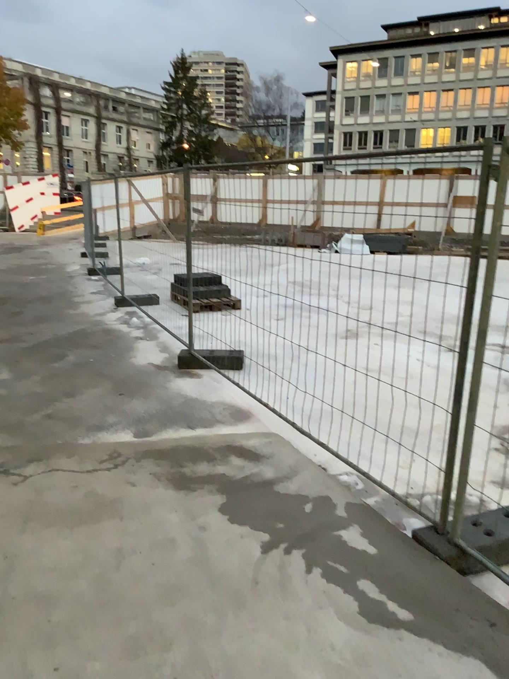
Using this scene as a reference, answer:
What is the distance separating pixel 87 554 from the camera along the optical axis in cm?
262

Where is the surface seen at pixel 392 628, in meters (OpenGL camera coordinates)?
(0.53, -1.13, -2.14)

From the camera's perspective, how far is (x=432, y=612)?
223cm

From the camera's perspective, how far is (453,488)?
2.65 m

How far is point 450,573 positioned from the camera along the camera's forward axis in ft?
8.18

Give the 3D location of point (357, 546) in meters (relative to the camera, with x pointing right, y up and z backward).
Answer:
(0.50, -1.03, -2.70)

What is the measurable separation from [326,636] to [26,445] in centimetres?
258

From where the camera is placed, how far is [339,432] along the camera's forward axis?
11.7ft

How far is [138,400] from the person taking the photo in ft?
15.6

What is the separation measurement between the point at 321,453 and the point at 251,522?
967 mm

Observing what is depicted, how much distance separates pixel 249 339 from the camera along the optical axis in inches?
180

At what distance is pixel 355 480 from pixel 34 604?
1.93 metres

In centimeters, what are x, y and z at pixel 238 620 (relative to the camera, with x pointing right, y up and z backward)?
(-6, -112, -219)

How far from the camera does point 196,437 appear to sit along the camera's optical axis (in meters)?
4.03

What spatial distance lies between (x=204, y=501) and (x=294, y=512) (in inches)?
19.9

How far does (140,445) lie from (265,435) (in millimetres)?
887

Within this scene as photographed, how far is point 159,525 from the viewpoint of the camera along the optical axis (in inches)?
114

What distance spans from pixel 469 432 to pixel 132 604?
1.63 metres
